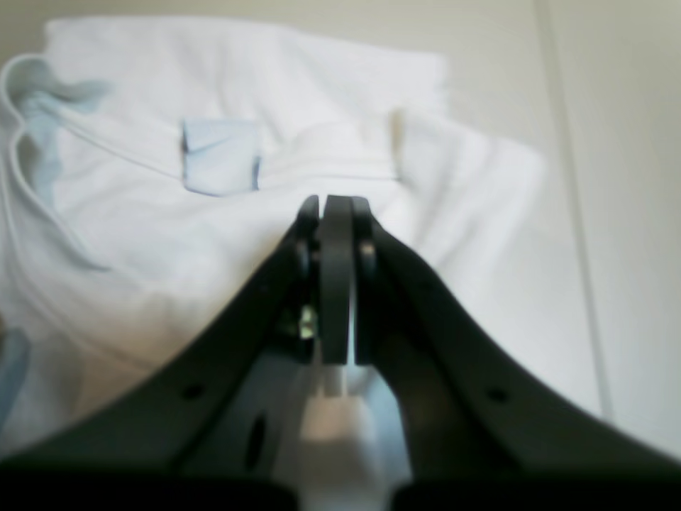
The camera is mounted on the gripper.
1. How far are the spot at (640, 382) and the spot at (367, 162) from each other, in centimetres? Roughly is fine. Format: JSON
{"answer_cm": 16}
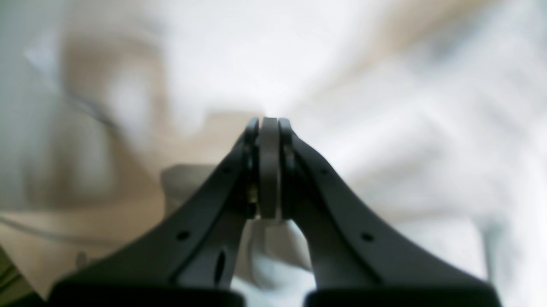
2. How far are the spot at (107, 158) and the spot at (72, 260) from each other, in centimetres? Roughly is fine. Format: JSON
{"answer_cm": 7}
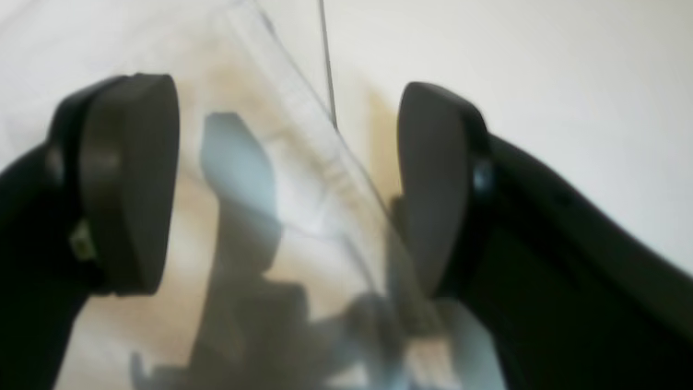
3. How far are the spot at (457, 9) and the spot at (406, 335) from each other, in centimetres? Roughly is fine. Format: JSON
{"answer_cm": 10}
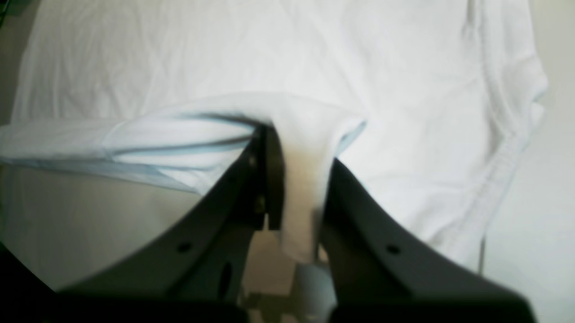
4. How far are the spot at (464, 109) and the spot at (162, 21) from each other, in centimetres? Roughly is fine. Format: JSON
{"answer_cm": 30}
